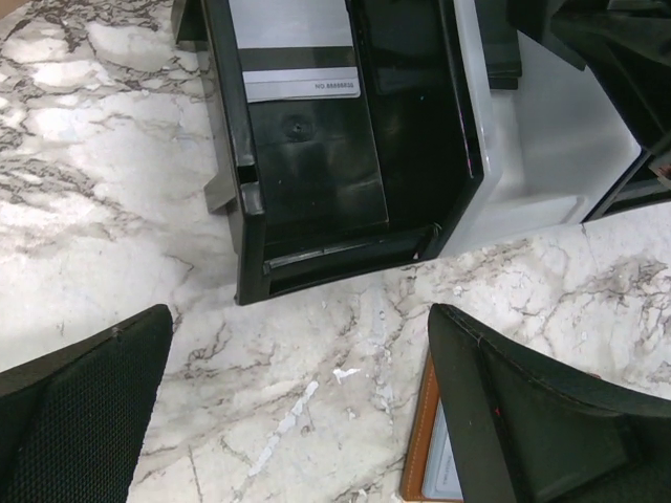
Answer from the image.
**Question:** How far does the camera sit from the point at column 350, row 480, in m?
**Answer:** 0.276 m.

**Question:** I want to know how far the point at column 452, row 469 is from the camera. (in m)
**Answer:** 0.292 m.

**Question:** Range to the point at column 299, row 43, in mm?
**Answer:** 260 mm.

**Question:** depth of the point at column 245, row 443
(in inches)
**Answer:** 9.9 in.

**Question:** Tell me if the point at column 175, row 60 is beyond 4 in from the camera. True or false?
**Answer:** True.

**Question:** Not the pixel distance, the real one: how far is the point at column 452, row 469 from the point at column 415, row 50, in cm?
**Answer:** 25.4 cm.

